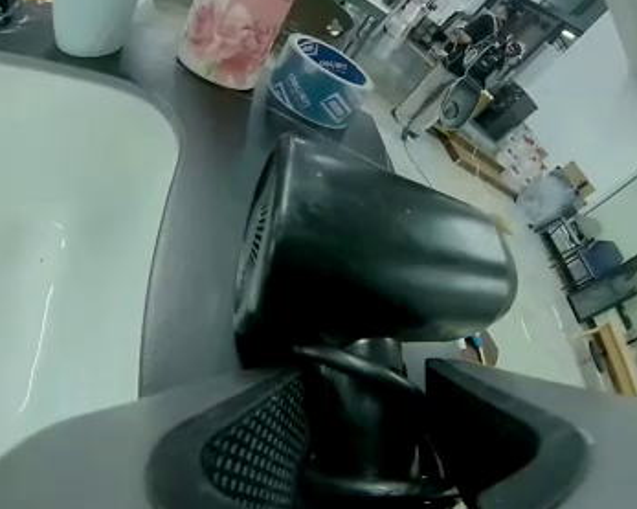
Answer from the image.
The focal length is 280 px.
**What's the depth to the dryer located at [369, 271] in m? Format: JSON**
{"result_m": 0.08}

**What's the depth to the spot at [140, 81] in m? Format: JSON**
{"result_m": 0.16}

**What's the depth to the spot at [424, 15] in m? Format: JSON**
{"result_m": 4.96}

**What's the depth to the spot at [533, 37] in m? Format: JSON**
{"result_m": 3.23}

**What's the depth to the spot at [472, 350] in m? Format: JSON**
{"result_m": 0.68}

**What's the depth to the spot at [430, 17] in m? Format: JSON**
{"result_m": 5.03}

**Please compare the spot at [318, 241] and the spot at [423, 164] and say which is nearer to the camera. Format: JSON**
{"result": "spot at [318, 241]"}

